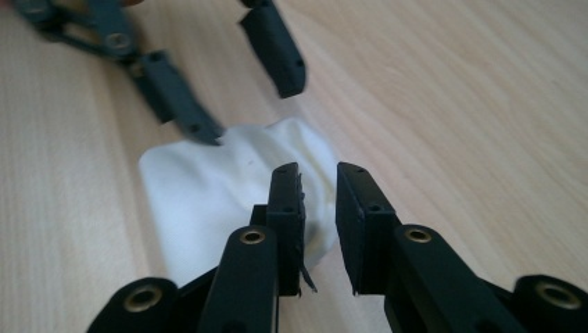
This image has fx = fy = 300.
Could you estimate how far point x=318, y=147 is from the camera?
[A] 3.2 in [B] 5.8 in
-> B
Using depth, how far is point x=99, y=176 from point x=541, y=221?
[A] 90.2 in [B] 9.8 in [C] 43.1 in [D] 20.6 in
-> B
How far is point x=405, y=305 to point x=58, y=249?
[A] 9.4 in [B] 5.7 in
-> B
